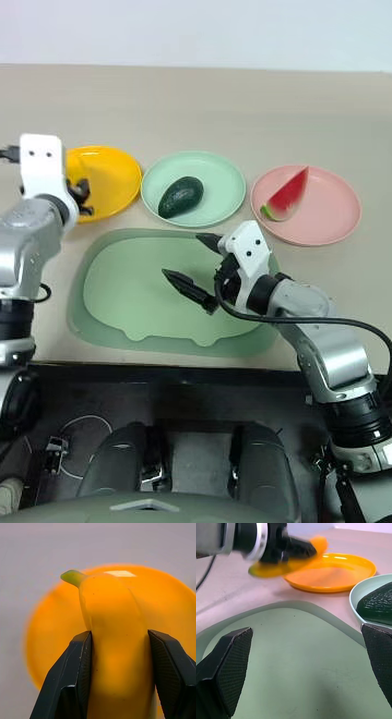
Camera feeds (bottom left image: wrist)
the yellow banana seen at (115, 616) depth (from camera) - 9.4 centimetres
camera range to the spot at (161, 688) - 7.3 centimetres
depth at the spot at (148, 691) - 7.9 centimetres
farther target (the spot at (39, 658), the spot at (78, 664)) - The spot at (39, 658)
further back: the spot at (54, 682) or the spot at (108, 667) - The spot at (108, 667)
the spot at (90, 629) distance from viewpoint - 9.7 centimetres
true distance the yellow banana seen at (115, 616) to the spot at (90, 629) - 1.7 centimetres
